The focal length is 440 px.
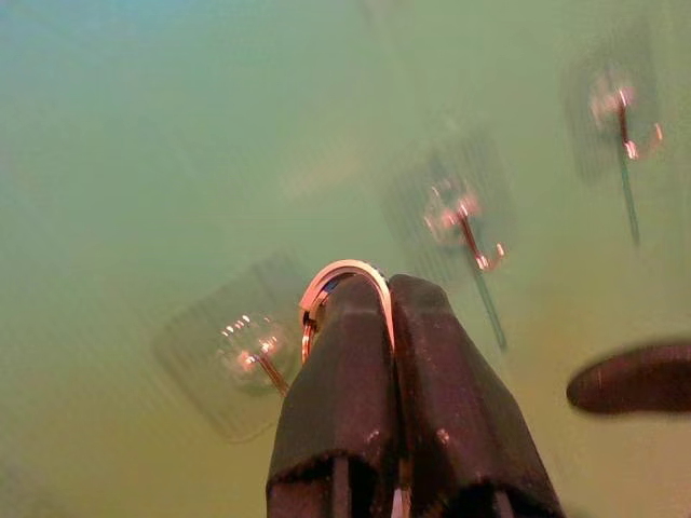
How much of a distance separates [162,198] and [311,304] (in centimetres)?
5.4

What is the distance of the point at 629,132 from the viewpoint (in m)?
0.202

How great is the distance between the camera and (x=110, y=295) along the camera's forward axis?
0.424ft

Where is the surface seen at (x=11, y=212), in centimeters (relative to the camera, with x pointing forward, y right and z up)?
(11.4, -8.8, 1.2)

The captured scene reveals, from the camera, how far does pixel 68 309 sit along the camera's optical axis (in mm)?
125

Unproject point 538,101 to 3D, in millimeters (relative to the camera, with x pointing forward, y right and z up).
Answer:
(177, 76, 63)

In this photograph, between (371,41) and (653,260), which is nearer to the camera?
(371,41)

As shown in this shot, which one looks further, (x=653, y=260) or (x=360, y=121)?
(x=653, y=260)

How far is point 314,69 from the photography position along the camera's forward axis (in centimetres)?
13.8

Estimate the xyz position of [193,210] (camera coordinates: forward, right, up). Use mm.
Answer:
(133, -47, 14)

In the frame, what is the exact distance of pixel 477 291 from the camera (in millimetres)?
191

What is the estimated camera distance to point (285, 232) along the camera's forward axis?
148mm

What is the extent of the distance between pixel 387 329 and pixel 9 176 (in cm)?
10.5

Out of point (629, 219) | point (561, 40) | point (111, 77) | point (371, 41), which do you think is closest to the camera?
point (111, 77)

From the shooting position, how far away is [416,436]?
6.1 centimetres

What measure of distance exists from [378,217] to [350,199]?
14 mm

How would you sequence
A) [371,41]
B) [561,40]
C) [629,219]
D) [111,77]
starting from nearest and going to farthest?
[111,77] → [371,41] → [561,40] → [629,219]

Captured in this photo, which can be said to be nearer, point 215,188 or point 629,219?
point 215,188

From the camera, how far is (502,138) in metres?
0.174

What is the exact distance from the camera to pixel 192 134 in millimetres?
128

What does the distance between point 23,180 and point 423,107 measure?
0.124 meters

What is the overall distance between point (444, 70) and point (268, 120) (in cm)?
6.7
